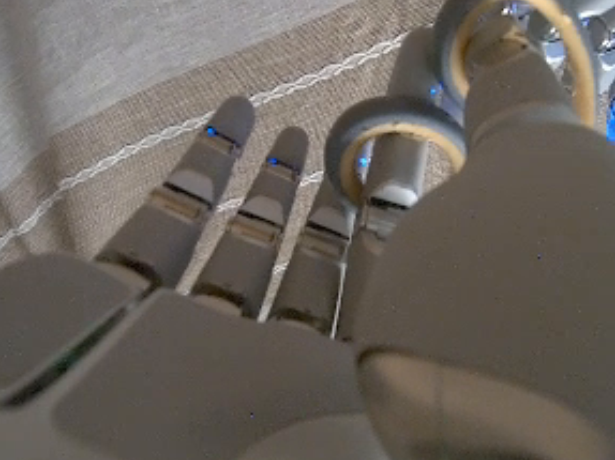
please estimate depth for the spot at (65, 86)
23.7 in
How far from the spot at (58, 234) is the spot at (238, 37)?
15.4 in
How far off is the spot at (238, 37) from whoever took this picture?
20.9 in
